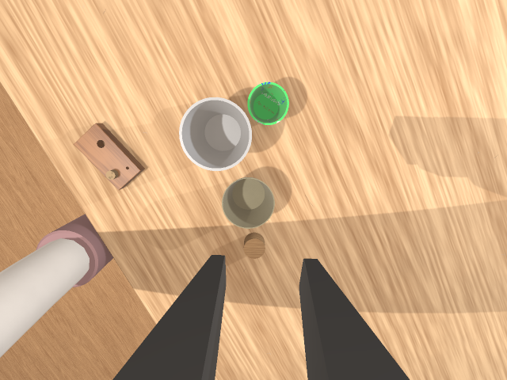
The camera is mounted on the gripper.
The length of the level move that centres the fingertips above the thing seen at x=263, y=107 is 3 inches.
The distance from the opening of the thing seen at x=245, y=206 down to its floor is 2 inches.
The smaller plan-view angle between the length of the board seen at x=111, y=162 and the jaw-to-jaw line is 48°.
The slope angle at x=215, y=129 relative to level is 0°.
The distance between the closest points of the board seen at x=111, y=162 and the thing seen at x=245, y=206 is 5 inches.
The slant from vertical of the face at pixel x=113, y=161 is 90°.
